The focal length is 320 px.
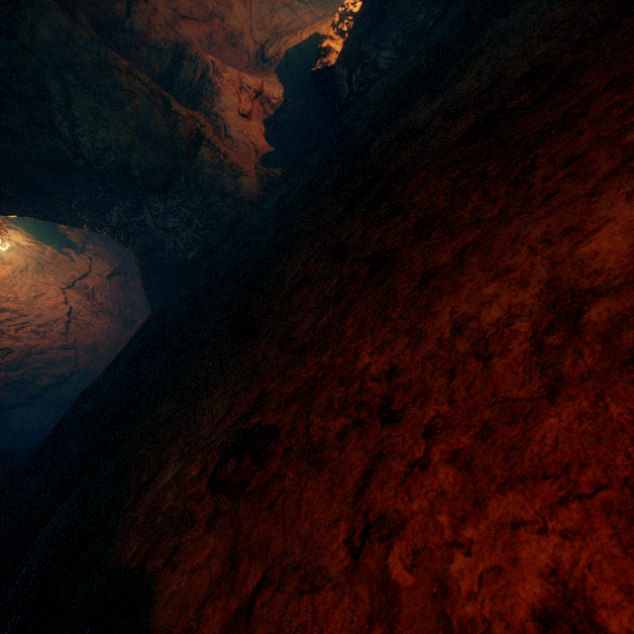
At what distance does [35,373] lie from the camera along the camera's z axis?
9.85 metres

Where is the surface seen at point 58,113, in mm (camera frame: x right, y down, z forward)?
(-3752, -2960, 4609)

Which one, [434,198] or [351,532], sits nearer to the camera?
[351,532]

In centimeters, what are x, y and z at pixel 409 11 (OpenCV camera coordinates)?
(141, -464, 482)

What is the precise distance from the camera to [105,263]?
11.7 m

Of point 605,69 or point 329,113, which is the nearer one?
point 605,69

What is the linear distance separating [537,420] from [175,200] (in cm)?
636

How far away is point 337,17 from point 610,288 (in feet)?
24.8

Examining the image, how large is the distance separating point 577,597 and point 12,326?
1346 centimetres

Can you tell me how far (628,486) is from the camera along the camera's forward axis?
1.17 feet

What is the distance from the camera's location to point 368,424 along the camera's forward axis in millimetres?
696

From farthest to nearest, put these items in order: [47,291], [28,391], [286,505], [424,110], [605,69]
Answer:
1. [47,291]
2. [28,391]
3. [424,110]
4. [605,69]
5. [286,505]

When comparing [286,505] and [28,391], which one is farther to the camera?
[28,391]

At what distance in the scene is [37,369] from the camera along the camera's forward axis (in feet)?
32.6

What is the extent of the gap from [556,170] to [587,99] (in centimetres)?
32

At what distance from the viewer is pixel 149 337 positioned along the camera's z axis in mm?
4219

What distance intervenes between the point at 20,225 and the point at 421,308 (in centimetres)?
1365

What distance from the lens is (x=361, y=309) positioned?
3.38 feet

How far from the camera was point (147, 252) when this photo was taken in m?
7.27

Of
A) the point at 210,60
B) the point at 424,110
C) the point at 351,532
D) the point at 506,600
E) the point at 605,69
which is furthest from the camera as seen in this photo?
the point at 210,60

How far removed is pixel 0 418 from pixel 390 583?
12.8m

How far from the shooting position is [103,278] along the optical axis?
11617 mm

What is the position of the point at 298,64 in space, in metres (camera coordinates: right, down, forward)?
(-0.43, -5.89, 7.41)
